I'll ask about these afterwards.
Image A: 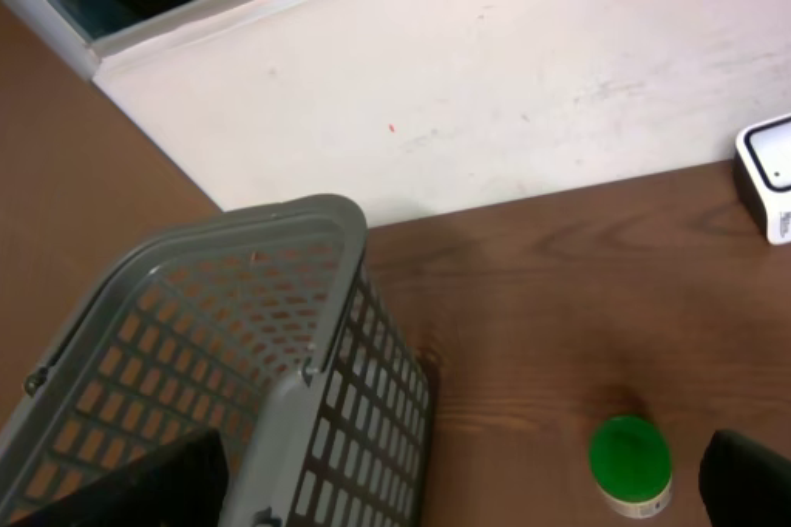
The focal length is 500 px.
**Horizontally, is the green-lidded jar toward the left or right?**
Right.

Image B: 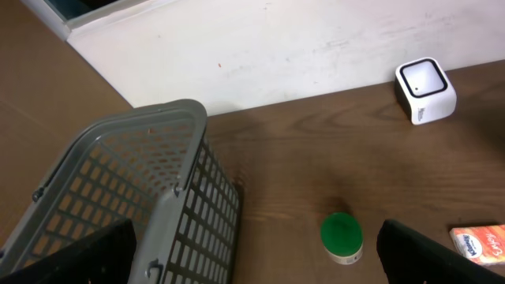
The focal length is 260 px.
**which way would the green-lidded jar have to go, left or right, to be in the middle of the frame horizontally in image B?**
Left.

